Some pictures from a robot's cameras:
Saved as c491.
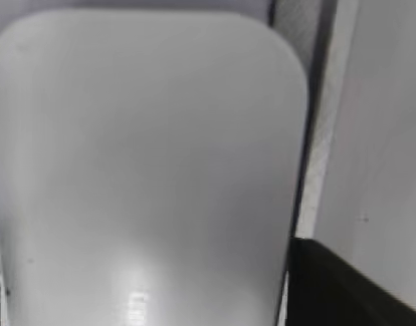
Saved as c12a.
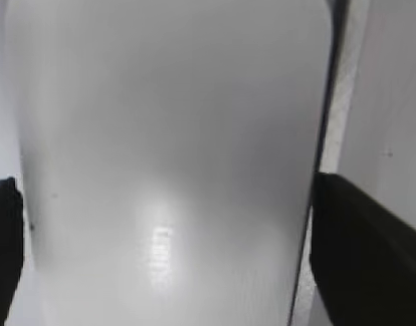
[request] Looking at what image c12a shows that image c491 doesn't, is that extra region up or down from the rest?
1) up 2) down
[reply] 2) down
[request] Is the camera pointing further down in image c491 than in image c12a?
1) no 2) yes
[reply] 1) no
